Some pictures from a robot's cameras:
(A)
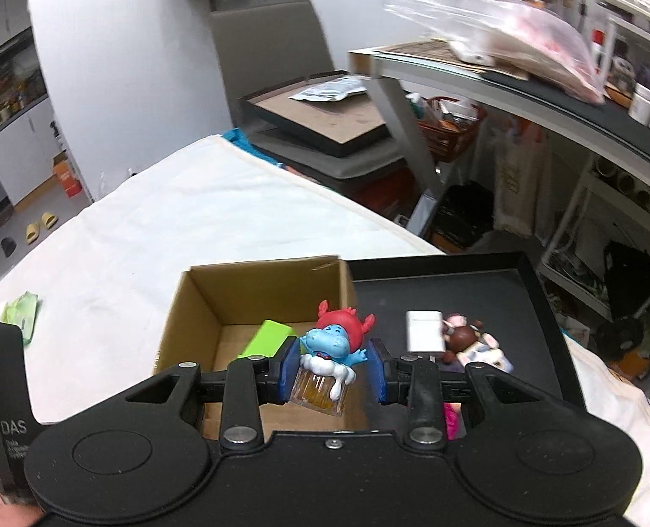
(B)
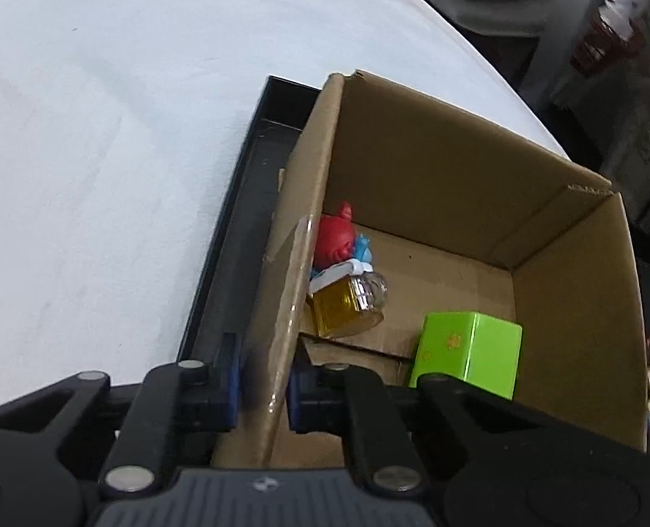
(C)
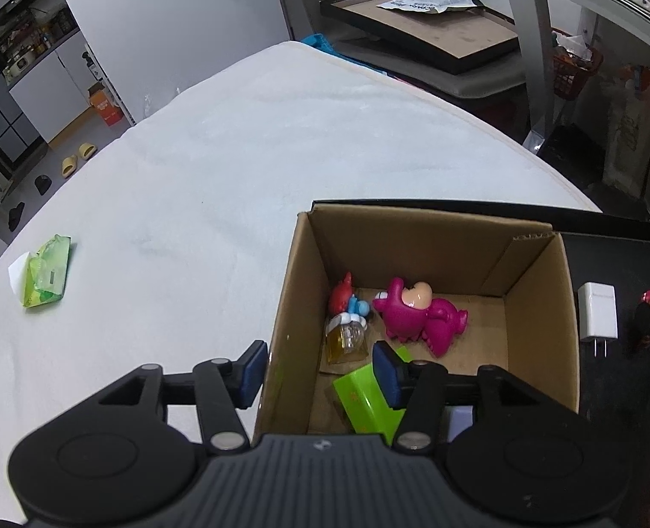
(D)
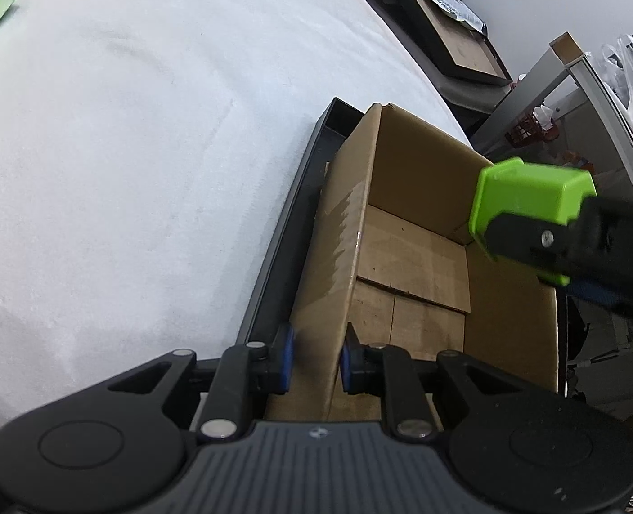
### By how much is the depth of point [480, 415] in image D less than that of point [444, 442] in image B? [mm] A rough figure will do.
20 millimetres

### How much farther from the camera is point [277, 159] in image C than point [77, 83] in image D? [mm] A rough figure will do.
163 millimetres

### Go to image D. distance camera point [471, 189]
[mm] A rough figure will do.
roughly 217 millimetres

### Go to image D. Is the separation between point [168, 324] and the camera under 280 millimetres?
yes

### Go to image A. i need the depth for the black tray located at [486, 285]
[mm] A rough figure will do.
roughly 337 millimetres

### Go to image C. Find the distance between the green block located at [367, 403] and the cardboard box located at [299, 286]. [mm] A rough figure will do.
roughly 73 millimetres

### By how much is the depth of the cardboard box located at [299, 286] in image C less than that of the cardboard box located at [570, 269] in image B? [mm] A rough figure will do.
43 millimetres

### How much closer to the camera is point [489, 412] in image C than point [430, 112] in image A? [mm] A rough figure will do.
462 millimetres

